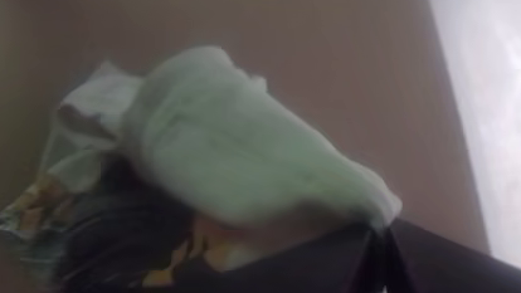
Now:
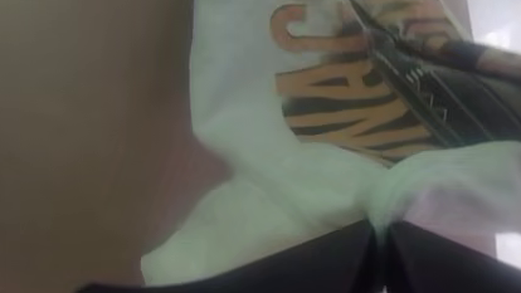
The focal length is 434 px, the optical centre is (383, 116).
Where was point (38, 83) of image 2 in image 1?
[18, 178]
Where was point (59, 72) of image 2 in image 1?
[31, 165]
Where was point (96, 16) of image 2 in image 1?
[49, 112]
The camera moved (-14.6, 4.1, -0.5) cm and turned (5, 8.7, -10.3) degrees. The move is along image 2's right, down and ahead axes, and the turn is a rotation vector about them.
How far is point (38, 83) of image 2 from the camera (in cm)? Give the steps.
Same point in image 1: (18, 178)
Lens distortion: too large to triangulate
Depth ≈ 25.0 cm
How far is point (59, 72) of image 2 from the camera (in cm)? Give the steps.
Same point in image 1: (31, 165)
Lens distortion: too large to triangulate
Depth ≈ 26.4 cm
